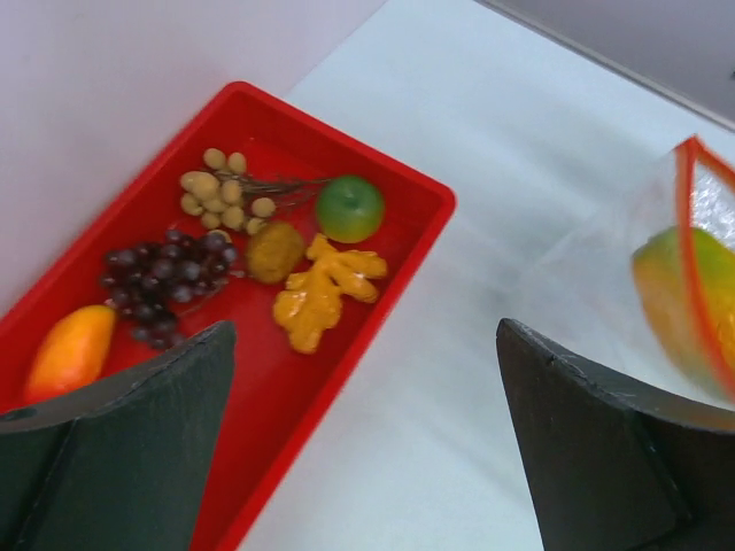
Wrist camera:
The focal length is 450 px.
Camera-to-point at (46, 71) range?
0.345 m

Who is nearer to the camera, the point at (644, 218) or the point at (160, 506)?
the point at (160, 506)

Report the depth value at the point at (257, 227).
0.483 m

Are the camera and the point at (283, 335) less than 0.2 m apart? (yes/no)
no

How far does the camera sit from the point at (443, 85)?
0.592 m

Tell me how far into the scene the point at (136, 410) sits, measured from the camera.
0.087 m

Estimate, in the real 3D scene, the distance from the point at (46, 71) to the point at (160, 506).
0.381 m

